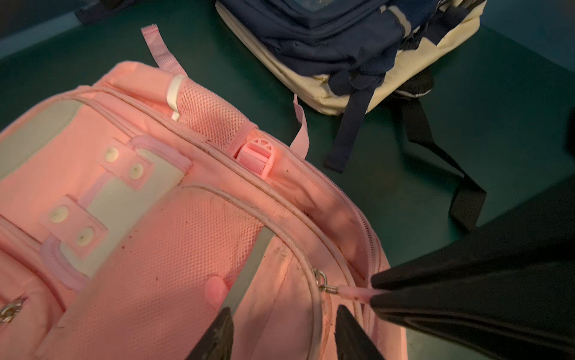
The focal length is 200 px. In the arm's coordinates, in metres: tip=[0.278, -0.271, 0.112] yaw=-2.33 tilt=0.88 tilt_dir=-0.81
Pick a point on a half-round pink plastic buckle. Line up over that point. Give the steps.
Half-round pink plastic buckle: at (256, 155)
Going straight down, the gripper lands at: (282, 295)
Offset right in the image ≈ -0.022 m
Offset up in the image ≈ 0.102 m
Image right, in the arm's axes = (cos(yaw), sin(yaw)) = (cos(-2.33), sin(-2.33)) = (-0.688, -0.725)
Image up, in the arm's axes = (-sin(yaw), cos(yaw)) = (0.725, -0.688)
Move = offset right * image right + offset up * image up = -0.022 * (-0.688, -0.725) + 0.102 * (0.725, -0.688) = (0.089, -0.054) m
Goal = tip + move = (0.278, -0.271) + (0.089, -0.054) = (0.367, -0.325) m
Distance to move = sqrt(0.089^2 + (-0.054)^2) = 0.104 m
Already lined up (within 0.02 m)? 0.104 >= 0.02, so no
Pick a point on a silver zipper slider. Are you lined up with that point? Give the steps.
Silver zipper slider: at (326, 288)
Going straight down, the gripper lands at: (282, 295)
Offset right in the image ≈ 0.028 m
Offset up in the image ≈ 0.003 m
Image right, in the arm's axes = (cos(yaw), sin(yaw)) = (cos(-2.33), sin(-2.33)) = (-0.688, -0.725)
Image up, in the arm's axes = (-sin(yaw), cos(yaw)) = (0.725, -0.688)
Move = offset right * image right + offset up * image up = 0.028 * (-0.688, -0.725) + 0.003 * (0.725, -0.688) = (-0.017, -0.022) m
Goal = tip + move = (0.278, -0.271) + (-0.017, -0.022) = (0.261, -0.293) m
Distance to move = sqrt((-0.017)^2 + (-0.022)^2) = 0.028 m
Lined up (within 0.02 m)? 0.028 >= 0.02, so no
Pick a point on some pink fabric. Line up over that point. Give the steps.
Pink fabric: at (166, 61)
Going straight down, the gripper lands at: (282, 295)
Offset right in the image ≈ -0.156 m
Offset up in the image ≈ 0.266 m
Image right, in the arm's axes = (cos(yaw), sin(yaw)) = (cos(-2.33), sin(-2.33)) = (-0.688, -0.725)
Image up, in the arm's axes = (-sin(yaw), cos(yaw)) = (0.725, -0.688)
Move = offset right * image right + offset up * image up = -0.156 * (-0.688, -0.725) + 0.266 * (0.725, -0.688) = (0.300, -0.070) m
Goal = tip + move = (0.278, -0.271) + (0.300, -0.070) = (0.578, -0.341) m
Distance to move = sqrt(0.300^2 + (-0.070)^2) = 0.308 m
Already lined up (within 0.02 m)? 0.308 >= 0.02, so no
